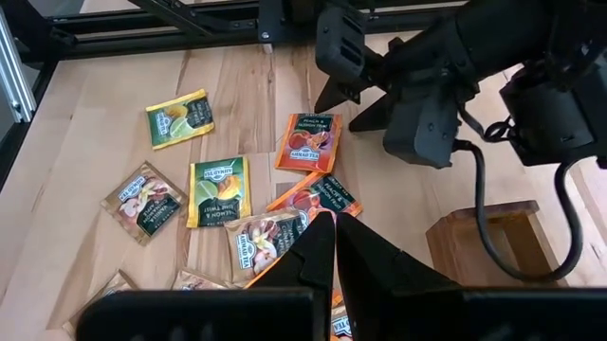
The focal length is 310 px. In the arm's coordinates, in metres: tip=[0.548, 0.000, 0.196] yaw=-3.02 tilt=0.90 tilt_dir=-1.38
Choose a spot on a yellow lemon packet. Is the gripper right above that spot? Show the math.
Yellow lemon packet: pixel (220, 193)
Spot straight below the gripper: (339, 300)
Gap right in the picture ≈ -0.122 m
Gap up in the picture ≈ 0.105 m
Picture right, in the arm's axes = (cos(yaw), sin(yaw)) = (cos(-3.02), sin(-3.02)) = (-0.993, -0.121)
Picture up, in the arm's axes = (-sin(yaw), cos(yaw)) = (0.121, -0.993)
Move = gap right × picture right + gap up × picture up = -0.122 × (-0.993, -0.121) + 0.105 × (0.121, -0.993) = (0.134, -0.090) m
Target = tip + move = (0.548, 0.000) + (0.134, -0.090) = (0.682, -0.090) m
Distance to move = √(0.134² + (-0.090)²) = 0.161 m
Lined up (within 0.02 m)? 0.161 ≥ 0.02, so no
